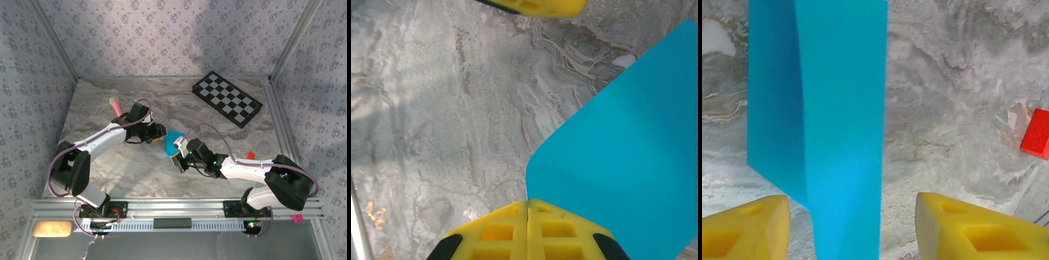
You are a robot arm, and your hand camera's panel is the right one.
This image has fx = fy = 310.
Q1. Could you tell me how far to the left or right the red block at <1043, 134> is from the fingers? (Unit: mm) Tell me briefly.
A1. From here, 254 millimeters to the right.

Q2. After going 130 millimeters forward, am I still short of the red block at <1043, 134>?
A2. Yes

